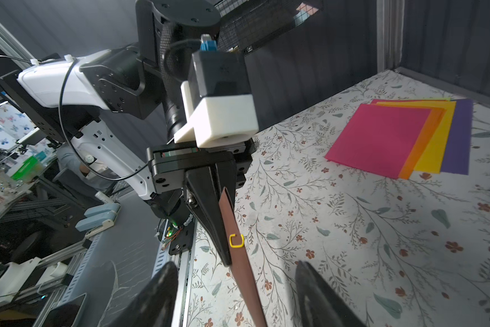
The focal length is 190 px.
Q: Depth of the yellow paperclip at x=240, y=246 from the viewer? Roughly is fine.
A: 14 cm.
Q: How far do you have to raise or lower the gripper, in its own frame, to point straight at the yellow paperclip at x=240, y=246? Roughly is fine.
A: 2 cm down.
